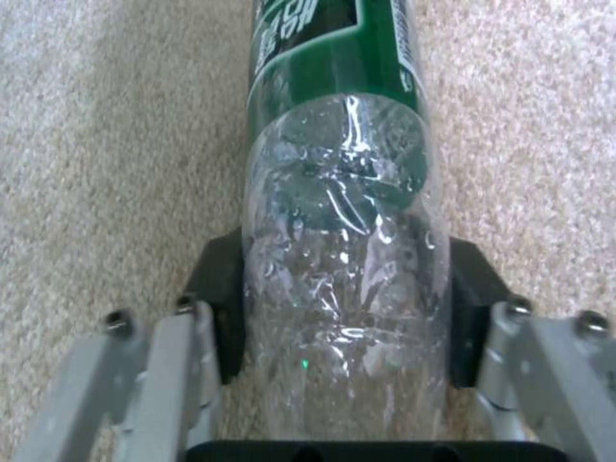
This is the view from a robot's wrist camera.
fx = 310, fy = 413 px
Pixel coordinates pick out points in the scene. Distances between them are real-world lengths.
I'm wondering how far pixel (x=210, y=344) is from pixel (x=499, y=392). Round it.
around 0.08 metres
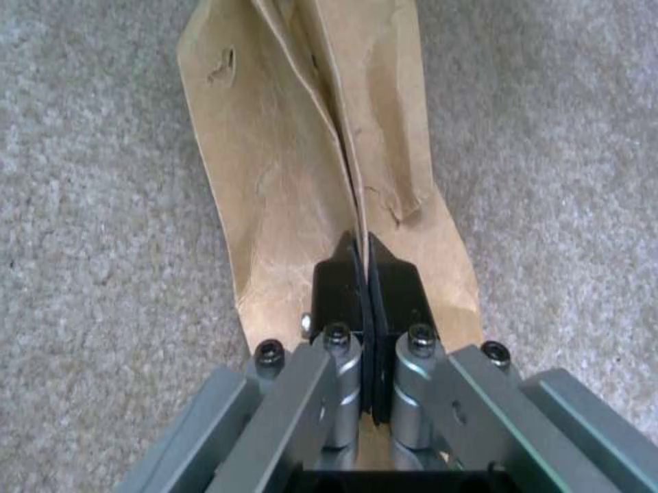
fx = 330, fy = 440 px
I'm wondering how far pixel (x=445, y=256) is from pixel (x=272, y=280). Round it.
around 0.08 metres
